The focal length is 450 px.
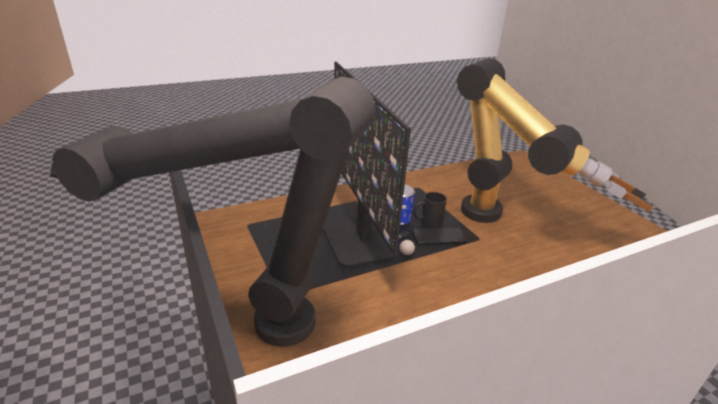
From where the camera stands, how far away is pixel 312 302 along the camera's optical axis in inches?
44.10

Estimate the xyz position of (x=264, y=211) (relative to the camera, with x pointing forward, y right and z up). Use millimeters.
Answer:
(1463, -307, -30)

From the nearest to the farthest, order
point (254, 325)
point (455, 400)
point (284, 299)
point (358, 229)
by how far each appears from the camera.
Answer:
point (455, 400) → point (284, 299) → point (254, 325) → point (358, 229)

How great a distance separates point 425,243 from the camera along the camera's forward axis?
1343 millimetres

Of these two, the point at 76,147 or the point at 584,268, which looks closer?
the point at 584,268

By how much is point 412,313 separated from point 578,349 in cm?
37.0

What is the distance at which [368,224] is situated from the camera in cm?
129.5

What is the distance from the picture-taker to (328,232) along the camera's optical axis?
53.64 inches

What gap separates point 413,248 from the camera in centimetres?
128.3

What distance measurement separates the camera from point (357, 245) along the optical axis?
131.1 centimetres

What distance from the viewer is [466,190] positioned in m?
1.641

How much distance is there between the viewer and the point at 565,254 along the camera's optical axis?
52.62 inches

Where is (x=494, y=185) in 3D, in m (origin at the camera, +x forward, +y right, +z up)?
(1.380, 0.414, 0.050)

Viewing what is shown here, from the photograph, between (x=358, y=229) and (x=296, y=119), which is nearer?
(x=296, y=119)

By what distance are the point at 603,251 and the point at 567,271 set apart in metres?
0.740

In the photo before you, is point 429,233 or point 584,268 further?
point 429,233

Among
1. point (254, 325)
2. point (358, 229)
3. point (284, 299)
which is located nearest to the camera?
point (284, 299)

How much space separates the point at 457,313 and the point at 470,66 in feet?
2.814

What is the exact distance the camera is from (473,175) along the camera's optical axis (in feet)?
4.644

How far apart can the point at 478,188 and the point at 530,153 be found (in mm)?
276

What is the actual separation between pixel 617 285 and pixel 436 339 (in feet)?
1.317

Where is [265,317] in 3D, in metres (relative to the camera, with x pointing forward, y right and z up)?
(0.978, -0.201, -0.250)

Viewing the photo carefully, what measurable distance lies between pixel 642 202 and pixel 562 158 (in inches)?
9.50
